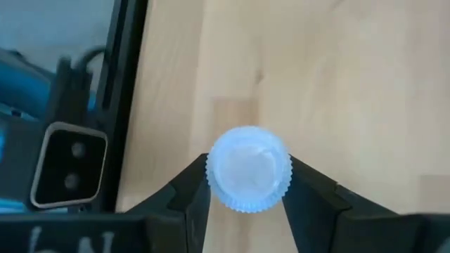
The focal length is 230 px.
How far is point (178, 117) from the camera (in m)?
0.163
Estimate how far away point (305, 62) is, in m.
0.155
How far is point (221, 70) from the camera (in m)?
0.164
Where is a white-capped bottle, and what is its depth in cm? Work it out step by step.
Pixel: (247, 169)
Opposite edges: (206, 169), (292, 169)
Span in pixels = 292 − 206 = 86 px
True span ≈ 3.2 cm
Distance from the camera = focal length × true span ÷ span in pixels = 230 × 3.2 ÷ 86 = 8.6 cm
